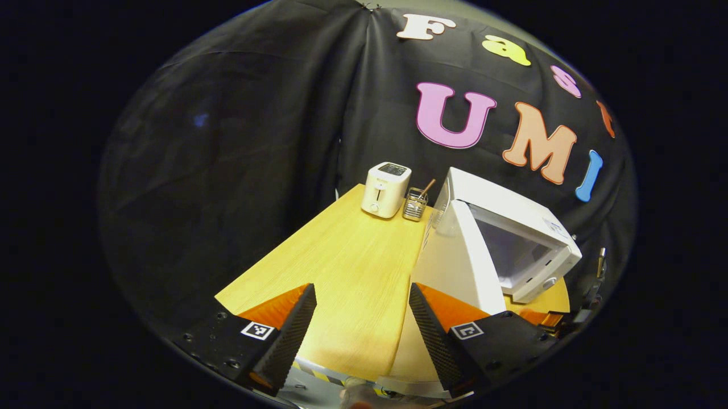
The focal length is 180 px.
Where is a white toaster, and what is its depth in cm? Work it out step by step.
Location: (385, 190)
Edge pixels: (365, 184), (404, 195)
Span in the image = √((404 − 365)² + (195 − 184)²) = 41 px
True span ≈ 13.7 cm
Distance = focal length × true span ÷ span in the image = 180 × 13.7 ÷ 41 = 60.1 cm
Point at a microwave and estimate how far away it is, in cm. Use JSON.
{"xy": [512, 227], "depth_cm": 25.5}
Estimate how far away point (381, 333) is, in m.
0.264
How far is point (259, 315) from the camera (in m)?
0.077
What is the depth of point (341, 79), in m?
0.595
